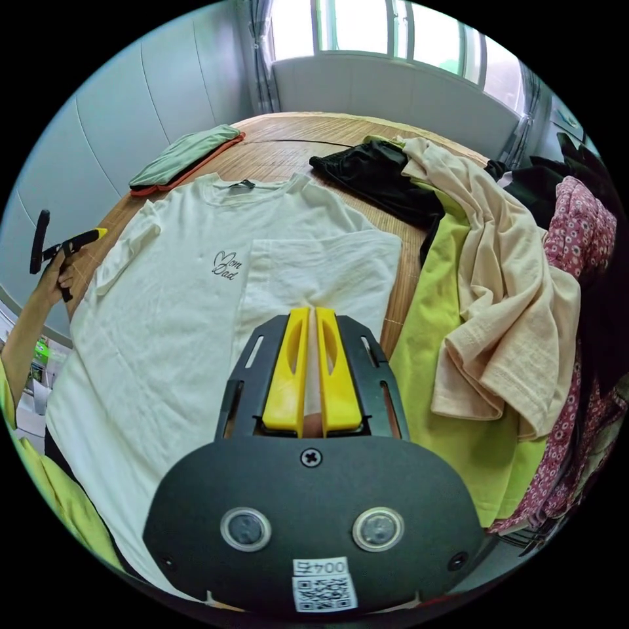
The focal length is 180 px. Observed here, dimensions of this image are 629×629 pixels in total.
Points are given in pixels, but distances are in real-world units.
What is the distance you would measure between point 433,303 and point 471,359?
0.231 ft

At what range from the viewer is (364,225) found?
8.30 inches

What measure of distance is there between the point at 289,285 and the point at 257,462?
161 millimetres

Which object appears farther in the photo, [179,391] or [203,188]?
[203,188]

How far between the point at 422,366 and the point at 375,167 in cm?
31.6

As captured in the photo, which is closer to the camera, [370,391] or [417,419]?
[370,391]

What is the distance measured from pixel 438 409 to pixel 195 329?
23.7cm

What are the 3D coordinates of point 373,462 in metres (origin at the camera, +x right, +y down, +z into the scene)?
(0.017, 0.042, 0.042)

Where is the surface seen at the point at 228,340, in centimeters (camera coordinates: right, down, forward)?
(-8.3, 2.1, 16.3)

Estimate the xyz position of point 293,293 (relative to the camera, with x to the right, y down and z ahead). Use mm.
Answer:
(-22, -25, 181)

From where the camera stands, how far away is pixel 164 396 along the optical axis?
0.456 feet

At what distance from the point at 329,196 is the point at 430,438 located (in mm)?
319

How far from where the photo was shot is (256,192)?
0.264 meters

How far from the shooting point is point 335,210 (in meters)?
0.229

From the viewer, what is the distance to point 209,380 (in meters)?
0.147

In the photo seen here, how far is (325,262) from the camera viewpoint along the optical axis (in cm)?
19.2

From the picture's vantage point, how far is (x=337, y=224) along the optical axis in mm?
220

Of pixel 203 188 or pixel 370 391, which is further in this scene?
pixel 203 188

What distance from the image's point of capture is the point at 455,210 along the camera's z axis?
18.9 centimetres

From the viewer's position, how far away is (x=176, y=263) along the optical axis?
20.9 cm

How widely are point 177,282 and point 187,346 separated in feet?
0.316

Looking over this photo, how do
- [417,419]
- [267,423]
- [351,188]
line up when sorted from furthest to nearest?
[351,188] → [417,419] → [267,423]

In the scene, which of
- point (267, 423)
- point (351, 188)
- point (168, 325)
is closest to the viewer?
point (267, 423)
